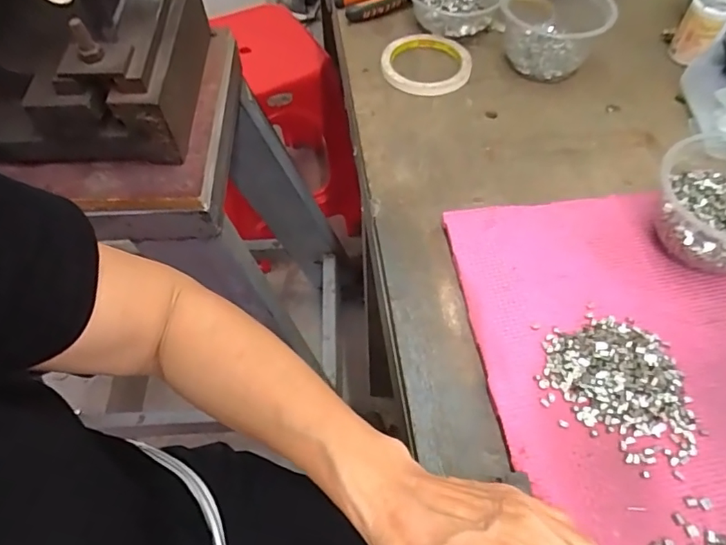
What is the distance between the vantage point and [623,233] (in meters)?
0.422

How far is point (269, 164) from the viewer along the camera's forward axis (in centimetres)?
83.6

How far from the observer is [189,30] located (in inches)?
26.55

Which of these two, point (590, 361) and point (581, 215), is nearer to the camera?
point (590, 361)

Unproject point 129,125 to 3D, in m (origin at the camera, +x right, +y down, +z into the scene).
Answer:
(-0.227, -0.142, 0.508)

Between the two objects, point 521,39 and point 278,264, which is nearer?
point 521,39

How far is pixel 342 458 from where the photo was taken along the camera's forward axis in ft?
0.894

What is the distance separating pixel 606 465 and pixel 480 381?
0.097 m

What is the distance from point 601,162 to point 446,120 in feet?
0.511

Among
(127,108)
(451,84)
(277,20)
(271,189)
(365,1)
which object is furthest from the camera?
(277,20)

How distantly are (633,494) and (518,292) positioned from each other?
158mm

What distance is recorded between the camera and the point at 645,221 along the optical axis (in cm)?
42.8

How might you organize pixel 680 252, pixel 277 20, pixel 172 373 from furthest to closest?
pixel 277 20 → pixel 680 252 → pixel 172 373

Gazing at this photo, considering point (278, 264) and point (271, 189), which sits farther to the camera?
point (278, 264)

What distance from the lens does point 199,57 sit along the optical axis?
69.3cm

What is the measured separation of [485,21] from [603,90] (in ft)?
0.494

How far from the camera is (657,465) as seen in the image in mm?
313

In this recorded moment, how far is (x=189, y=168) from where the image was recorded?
54.8cm

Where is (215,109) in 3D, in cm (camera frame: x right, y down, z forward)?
(-16.7, -18.3, 59.0)

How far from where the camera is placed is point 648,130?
50.3 cm

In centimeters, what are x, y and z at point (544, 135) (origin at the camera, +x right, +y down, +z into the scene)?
(18.0, -13.4, 50.2)

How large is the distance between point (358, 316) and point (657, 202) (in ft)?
2.666

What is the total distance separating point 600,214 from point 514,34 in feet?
0.915
